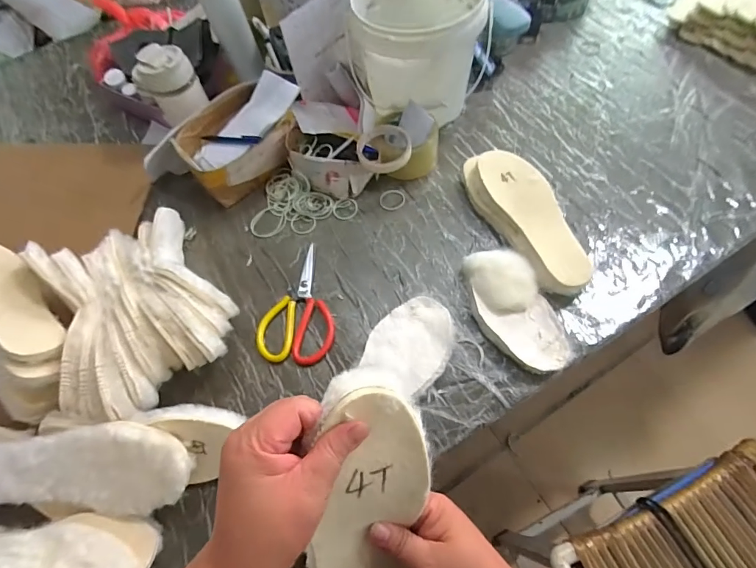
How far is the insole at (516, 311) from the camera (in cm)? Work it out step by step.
Opposite edges: (481, 251), (545, 373)
Actual size ≈ 18.6 cm
Apparent size = √((545 - 481)² + (373 - 251)²) = 138 px
Focal length ≈ 420 px
Distance from the camera = focal length × actual size / apparent size = 420 × 18.6 / 138 = 56.6 cm
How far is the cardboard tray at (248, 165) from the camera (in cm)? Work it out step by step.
Opposite edges: (201, 185), (291, 112)
Actual size ≈ 20.1 cm
Apparent size = √((291 - 201)² + (185 - 112)²) = 116 px
Distance from the camera = focal length × actual size / apparent size = 420 × 20.1 / 116 = 72.8 cm
